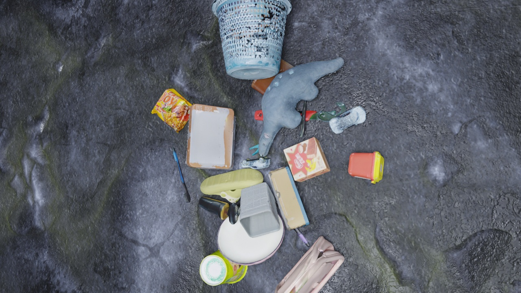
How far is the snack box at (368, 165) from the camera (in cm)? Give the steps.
Edge pixels: (348, 167), (383, 167)
Physical span ≈ 9.4 cm
Apparent span = 383 − 348 = 35 px
Focal length ≈ 370 px
Distance = focal length × physical span ÷ apparent span = 370 × 9.4 ÷ 35 = 99.4 cm
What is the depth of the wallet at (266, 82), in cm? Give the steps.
Edge pixels: (255, 90), (286, 61)
Physical span ≈ 12.6 cm
Apparent span = √((286 − 255)² + (90 − 61)²) = 42 px
Distance = focal length × physical span ÷ apparent span = 370 × 12.6 ÷ 42 = 111.0 cm
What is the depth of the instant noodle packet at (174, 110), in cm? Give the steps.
Edge pixels: (159, 98), (188, 120)
Physical span ≈ 11.8 cm
Apparent span = √((188 − 159)² + (120 − 98)²) = 36 px
Distance = focal length × physical span ÷ apparent span = 370 × 11.8 ÷ 36 = 121.3 cm
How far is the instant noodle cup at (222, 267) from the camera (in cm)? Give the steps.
Edge pixels: (199, 268), (247, 268)
Physical span ≈ 13.5 cm
Apparent span = 247 − 199 = 48 px
Distance = focal length × physical span ÷ apparent span = 370 × 13.5 ÷ 48 = 104.1 cm
